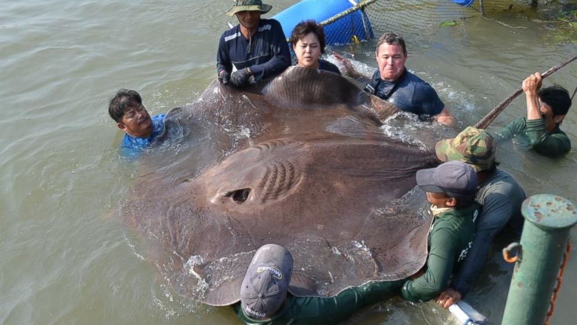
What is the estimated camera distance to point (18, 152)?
591 centimetres

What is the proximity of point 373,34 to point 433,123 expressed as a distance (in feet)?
12.4

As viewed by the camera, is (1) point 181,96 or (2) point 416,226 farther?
(1) point 181,96

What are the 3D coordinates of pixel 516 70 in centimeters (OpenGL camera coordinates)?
(371, 150, -734)

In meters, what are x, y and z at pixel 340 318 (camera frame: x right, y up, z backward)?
(0.39, -1.18, -3.42)

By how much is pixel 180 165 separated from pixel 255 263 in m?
1.87

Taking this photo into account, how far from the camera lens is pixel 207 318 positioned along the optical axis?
3.61 meters

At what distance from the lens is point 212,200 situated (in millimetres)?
3869

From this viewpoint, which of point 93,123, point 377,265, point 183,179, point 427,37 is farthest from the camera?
point 427,37

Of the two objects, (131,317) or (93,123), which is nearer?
(131,317)

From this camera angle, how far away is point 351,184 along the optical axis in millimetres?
3869

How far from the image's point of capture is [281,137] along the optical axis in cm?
441

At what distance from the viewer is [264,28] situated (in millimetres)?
5715

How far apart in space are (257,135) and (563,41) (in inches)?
258

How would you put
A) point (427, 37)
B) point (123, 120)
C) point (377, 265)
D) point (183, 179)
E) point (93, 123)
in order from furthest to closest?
point (427, 37) > point (93, 123) > point (123, 120) > point (183, 179) > point (377, 265)

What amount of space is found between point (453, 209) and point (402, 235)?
0.44 m

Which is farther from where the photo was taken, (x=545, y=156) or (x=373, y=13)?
(x=373, y=13)

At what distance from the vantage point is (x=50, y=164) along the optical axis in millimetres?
5676

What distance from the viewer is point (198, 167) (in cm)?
450

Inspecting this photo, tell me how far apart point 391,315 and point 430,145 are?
1.77 metres

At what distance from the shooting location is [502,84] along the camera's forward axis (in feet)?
22.9

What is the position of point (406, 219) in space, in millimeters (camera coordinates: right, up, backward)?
(975, -469, -3736)

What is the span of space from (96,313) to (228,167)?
1640 mm
